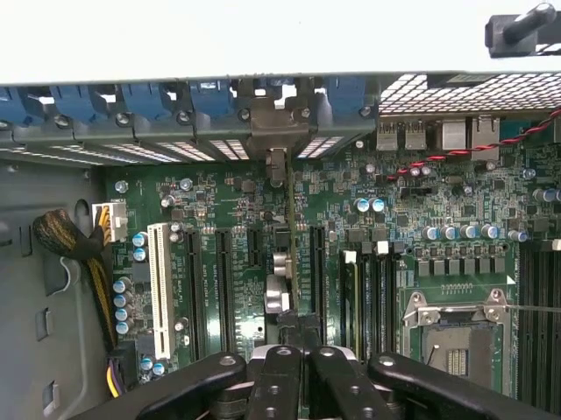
What depth would a depth sensor at the camera report for pixel x=261, y=251 (mm)? Approximately 223 millimeters.
Along the viewing direction, how far away is pixel x=261, y=165 (mm)? Pixel x=261, y=165 sits about 224 millimeters away.
How far from the camera would you say pixel x=78, y=304 is (mm)? It's roughly 198 millimeters from the lens.
depth from camera for pixel x=14, y=292
[mm] Approximately 150 millimeters.
What's the depth to pixel x=74, y=187 (mm)? 197 millimeters or so.
From the camera, how far is pixel x=558, y=311 (mm)? Estimated at 235 millimeters.
